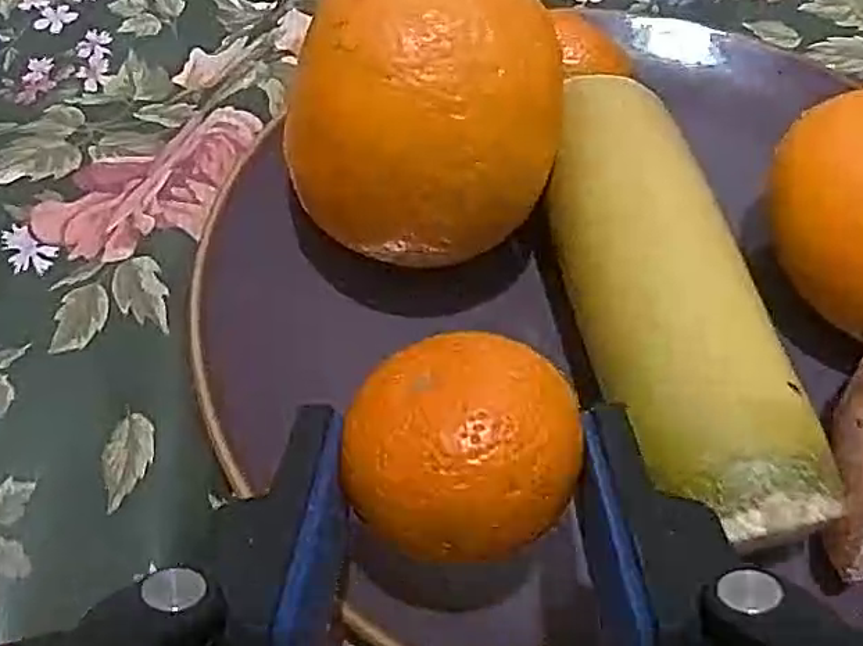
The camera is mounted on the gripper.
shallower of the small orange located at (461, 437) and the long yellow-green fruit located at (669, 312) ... The small orange
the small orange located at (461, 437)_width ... 3.1 cm
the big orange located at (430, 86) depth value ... 15.1 cm
